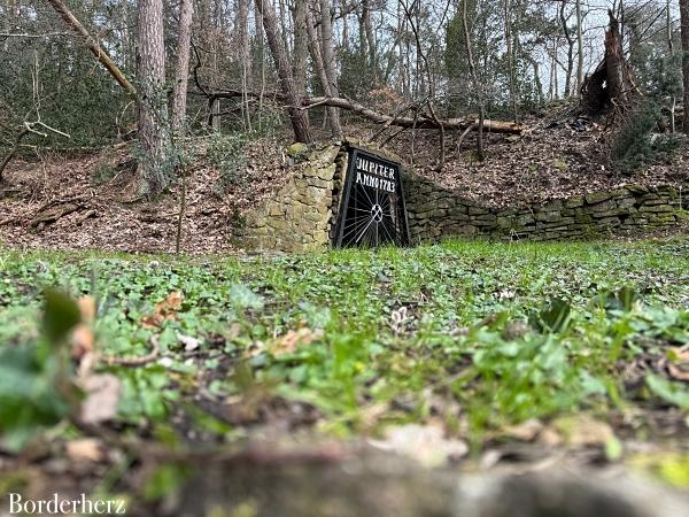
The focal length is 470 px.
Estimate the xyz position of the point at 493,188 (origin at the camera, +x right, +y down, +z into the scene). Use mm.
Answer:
(3350, -1565, 10602)

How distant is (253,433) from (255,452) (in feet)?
0.54

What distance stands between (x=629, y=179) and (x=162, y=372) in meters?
10.7

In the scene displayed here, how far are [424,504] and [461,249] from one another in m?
6.82

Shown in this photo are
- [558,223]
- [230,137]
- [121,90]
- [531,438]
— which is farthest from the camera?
[121,90]

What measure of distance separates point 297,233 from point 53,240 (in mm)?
4289

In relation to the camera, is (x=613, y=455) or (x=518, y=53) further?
(x=518, y=53)

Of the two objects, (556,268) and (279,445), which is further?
(556,268)

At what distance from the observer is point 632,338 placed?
1434mm

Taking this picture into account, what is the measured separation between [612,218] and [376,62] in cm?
966

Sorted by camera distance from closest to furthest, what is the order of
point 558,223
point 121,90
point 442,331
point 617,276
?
point 442,331
point 617,276
point 558,223
point 121,90

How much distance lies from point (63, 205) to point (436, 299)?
9.13 meters

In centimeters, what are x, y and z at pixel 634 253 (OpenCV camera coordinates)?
(421, -8, 683)

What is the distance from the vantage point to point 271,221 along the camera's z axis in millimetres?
7961

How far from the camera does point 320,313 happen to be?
1842 millimetres

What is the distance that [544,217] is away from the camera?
973 centimetres

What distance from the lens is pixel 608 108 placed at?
38.4ft

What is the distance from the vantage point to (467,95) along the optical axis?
1195 cm

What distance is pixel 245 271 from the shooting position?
3994mm

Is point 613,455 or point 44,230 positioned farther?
point 44,230

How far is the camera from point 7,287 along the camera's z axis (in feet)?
8.41

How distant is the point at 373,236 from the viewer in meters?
9.46

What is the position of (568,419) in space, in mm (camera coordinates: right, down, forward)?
(401, 288, 841)
